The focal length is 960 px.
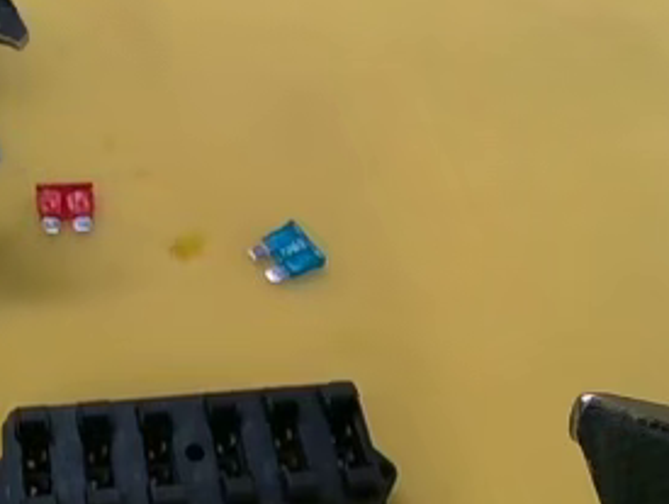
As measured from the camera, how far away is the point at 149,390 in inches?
10.49

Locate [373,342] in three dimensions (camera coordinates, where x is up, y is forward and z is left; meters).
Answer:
(-0.028, 0.297, -0.011)

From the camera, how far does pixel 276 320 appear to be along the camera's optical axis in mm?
293

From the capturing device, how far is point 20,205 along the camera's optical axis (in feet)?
0.98

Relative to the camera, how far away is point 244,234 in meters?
0.31

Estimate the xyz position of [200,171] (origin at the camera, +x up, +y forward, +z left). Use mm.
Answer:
(28, 327, 46)

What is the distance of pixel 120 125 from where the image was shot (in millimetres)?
332

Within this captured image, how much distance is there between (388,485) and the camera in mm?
250

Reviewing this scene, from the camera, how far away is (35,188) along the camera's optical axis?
0.30 meters

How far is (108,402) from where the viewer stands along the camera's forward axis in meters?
0.23

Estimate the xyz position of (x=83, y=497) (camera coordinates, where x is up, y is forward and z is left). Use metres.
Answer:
(-0.056, 0.209, 0.057)

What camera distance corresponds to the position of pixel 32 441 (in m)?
0.22
